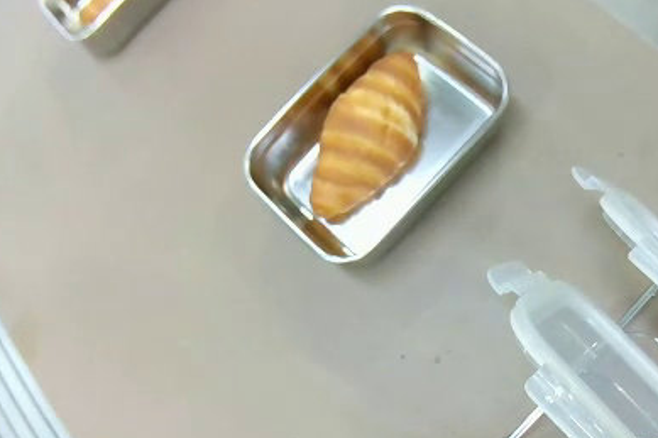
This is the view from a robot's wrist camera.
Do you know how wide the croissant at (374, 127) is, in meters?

Approximately 0.074 m.

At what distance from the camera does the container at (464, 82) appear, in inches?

Approximately 18.5 in.

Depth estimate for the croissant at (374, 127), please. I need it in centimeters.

Approximately 43.9 cm.

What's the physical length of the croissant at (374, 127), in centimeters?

Approximately 11.9 cm.

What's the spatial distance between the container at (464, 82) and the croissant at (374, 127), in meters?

Approximately 0.087 m.

